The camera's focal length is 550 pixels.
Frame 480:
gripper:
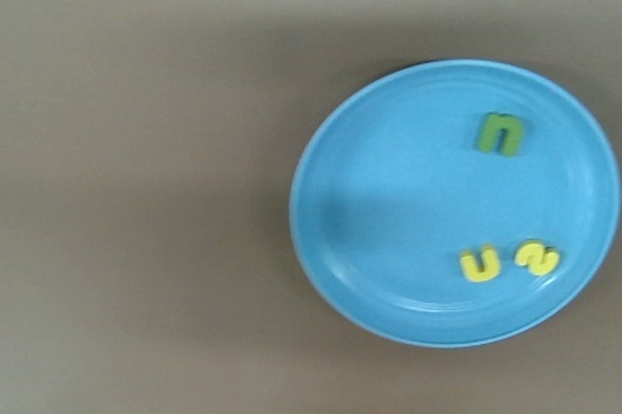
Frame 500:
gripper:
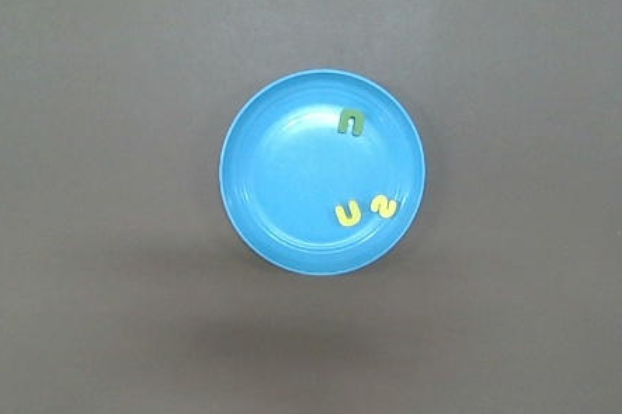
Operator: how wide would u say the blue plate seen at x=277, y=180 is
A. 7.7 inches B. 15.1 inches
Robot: A
